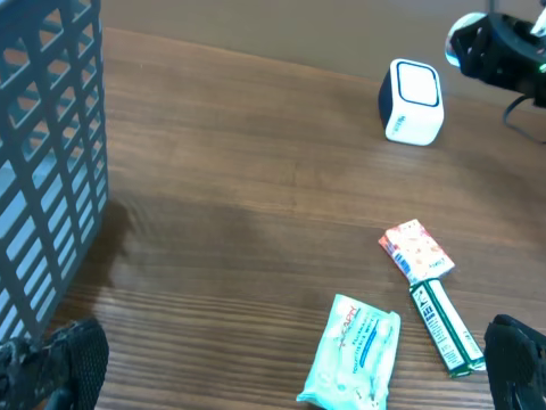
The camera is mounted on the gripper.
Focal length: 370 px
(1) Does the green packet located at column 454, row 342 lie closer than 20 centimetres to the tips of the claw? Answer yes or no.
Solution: no
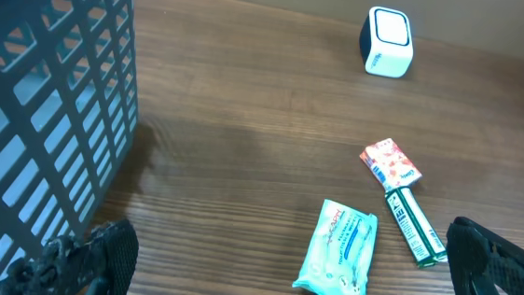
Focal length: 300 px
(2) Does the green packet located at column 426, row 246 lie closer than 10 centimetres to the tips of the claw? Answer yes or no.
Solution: no
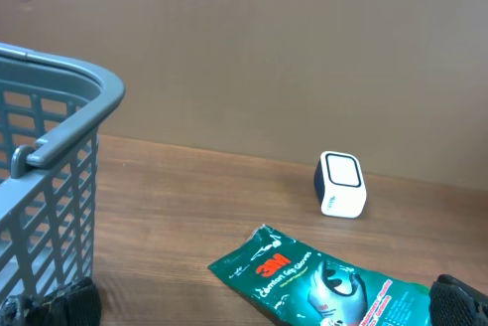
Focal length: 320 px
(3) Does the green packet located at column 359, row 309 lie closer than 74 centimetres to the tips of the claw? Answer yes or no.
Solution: yes
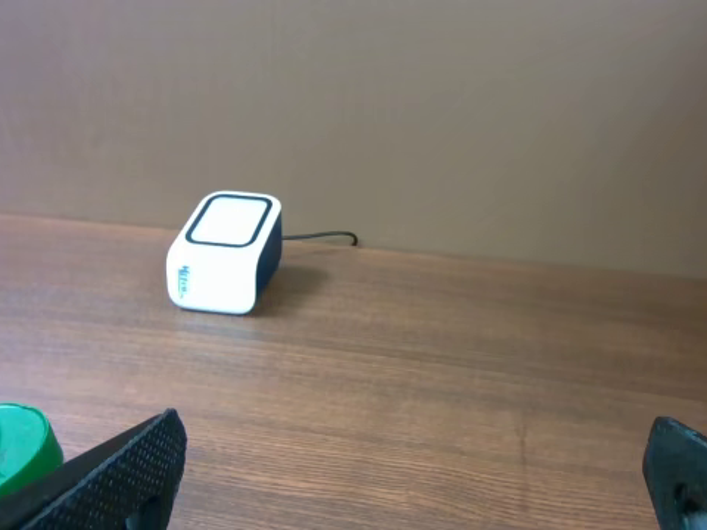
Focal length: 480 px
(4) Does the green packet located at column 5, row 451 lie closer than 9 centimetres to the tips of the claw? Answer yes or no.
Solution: no
